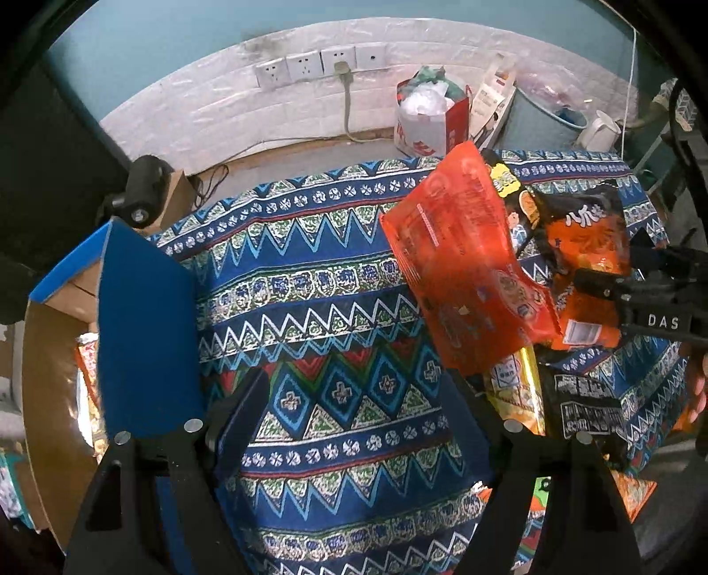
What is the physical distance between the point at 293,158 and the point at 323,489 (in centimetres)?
84.1

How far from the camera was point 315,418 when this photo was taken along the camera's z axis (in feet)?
0.575

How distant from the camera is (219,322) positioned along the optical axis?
20.7 cm

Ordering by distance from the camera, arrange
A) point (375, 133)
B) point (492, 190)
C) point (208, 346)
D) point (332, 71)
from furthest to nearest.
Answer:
point (375, 133), point (332, 71), point (208, 346), point (492, 190)

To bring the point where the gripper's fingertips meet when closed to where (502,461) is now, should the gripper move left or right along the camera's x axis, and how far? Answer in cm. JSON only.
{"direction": "right", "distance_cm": 4.3}

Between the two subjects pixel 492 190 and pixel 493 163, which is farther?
pixel 493 163

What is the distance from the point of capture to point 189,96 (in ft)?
1.544

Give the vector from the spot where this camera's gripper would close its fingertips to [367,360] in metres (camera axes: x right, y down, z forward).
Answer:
(0.011, 0.011, 0.065)

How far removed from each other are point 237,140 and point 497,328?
84.4 centimetres

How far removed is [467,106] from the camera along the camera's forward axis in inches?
18.67

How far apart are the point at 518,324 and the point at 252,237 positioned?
208mm

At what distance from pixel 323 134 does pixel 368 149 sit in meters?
0.149

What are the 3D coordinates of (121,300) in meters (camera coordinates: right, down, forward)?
(-0.145, 0.001, 0.124)

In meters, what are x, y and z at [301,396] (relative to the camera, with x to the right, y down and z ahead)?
(-0.035, 0.069, 0.179)

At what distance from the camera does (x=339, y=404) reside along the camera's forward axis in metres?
0.181

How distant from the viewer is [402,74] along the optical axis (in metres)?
0.534

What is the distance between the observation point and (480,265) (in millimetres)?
151

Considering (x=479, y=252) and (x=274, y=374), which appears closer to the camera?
(x=479, y=252)

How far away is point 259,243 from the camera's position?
0.213 meters

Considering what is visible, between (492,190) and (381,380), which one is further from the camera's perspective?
(381,380)

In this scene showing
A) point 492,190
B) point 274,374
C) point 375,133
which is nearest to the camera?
point 492,190

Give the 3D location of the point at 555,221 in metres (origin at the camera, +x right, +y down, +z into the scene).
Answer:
(0.168, -0.064, 0.172)

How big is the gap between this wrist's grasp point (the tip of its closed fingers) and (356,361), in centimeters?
6.5

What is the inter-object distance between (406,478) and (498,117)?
0.820 meters

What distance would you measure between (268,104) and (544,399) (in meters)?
0.829

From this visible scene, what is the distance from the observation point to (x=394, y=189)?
0.232 meters

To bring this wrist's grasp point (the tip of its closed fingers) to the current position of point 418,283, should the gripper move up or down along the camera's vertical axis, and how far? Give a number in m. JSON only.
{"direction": "up", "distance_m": 0.046}
